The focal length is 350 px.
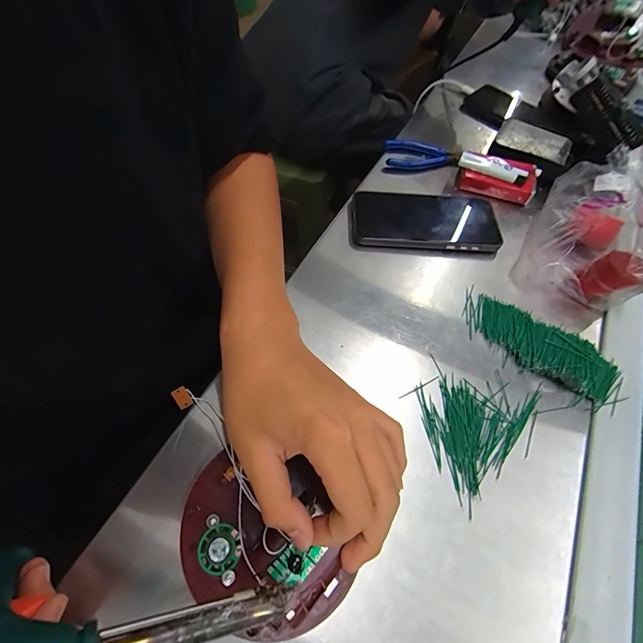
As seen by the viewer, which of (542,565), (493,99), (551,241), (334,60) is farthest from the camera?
(334,60)

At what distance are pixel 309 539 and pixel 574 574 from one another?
0.192 metres

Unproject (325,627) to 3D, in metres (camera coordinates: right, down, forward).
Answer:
(0.003, 0.189, 0.219)

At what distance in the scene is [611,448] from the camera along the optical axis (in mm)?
290

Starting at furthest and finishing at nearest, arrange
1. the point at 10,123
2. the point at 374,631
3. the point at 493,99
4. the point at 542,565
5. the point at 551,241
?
the point at 493,99
the point at 551,241
the point at 10,123
the point at 542,565
the point at 374,631

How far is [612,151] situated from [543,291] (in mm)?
184

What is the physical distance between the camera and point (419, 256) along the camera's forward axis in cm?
38.9

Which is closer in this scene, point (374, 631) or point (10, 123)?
point (374, 631)

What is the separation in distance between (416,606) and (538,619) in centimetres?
8.2

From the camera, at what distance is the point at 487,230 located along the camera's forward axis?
0.394m

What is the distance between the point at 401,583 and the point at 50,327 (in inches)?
13.94

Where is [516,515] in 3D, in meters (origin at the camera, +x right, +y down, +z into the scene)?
(0.145, 0.144, 0.263)

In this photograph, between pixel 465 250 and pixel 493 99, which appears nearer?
pixel 465 250

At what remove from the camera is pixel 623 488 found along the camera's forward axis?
272 millimetres

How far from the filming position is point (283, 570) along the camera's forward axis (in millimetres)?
217

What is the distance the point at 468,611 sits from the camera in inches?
9.13

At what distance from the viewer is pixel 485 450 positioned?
284 mm

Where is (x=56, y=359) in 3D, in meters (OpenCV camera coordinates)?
(-0.238, 0.034, 0.318)

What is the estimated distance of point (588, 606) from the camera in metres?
0.235

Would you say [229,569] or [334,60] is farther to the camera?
[334,60]

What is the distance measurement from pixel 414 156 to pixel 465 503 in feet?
1.370

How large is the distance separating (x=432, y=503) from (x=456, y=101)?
1.928 ft

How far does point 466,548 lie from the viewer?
0.250 metres
